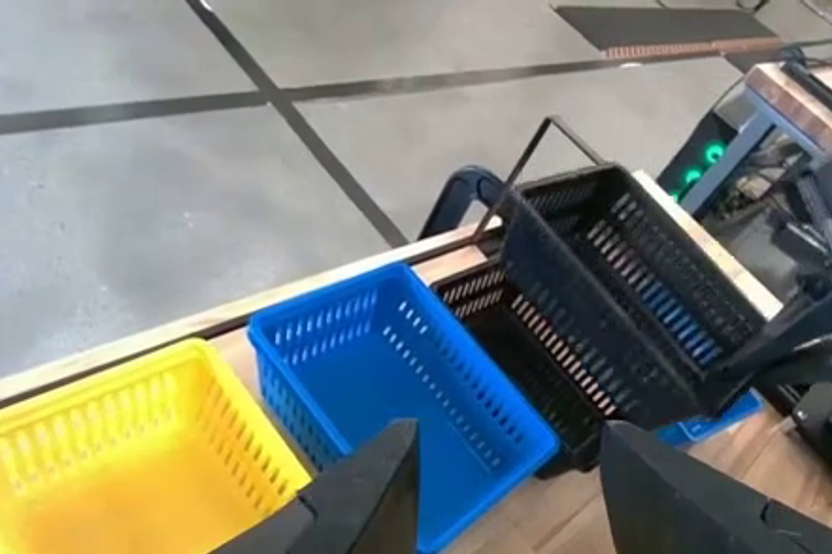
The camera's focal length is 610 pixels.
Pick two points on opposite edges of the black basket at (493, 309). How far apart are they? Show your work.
Actual span ≈ 17.0 cm
Edges: (479, 268), (591, 468)
Span in pixels = √((591 − 479)² + (468 − 268)²) = 229 px
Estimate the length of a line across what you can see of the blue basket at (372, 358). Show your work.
Actual span ≈ 16.2 cm
Edges: (304, 297), (487, 509)
Span in pixels = √((487 − 304)² + (509 − 297)²) = 280 px
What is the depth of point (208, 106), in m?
1.988
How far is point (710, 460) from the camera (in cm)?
56.5
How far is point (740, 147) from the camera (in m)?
1.637
